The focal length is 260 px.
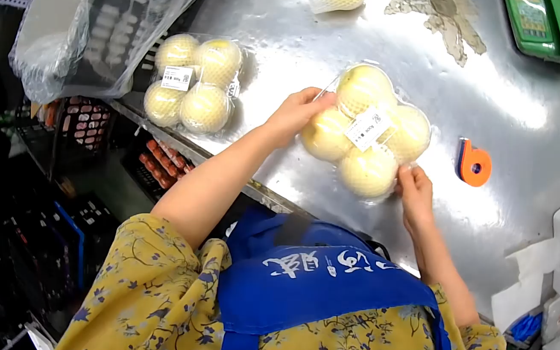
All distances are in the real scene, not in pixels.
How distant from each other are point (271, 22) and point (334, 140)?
0.926ft

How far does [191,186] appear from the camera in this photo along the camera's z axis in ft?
1.001

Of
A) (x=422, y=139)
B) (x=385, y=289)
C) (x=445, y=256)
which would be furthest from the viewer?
(x=422, y=139)

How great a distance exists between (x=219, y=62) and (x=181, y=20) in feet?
0.691

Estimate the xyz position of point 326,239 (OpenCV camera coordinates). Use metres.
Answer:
(0.064, 0.089, 0.351)

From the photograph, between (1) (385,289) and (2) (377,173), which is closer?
(1) (385,289)

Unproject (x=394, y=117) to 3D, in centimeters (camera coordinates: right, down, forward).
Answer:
(16.9, -8.9, 36.2)

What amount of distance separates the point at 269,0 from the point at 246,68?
0.527 ft

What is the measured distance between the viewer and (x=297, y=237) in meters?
0.351

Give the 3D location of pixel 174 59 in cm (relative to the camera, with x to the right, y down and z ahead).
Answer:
(-19.4, -21.4, 42.4)

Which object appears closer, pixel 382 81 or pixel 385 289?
pixel 385 289

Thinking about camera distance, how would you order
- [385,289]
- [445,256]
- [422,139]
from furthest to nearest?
[422,139], [445,256], [385,289]

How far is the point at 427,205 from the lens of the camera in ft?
1.191

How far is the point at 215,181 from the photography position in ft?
1.040

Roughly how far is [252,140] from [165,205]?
143mm

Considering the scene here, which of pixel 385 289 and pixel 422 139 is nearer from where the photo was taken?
pixel 385 289

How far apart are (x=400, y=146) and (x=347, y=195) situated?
0.536ft

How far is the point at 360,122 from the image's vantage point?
371mm

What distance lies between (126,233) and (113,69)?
314 mm

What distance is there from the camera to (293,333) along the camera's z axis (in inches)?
6.24

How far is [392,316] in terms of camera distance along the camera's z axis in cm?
20.5

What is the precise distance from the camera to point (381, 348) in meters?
0.177

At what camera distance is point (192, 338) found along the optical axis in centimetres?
16.4
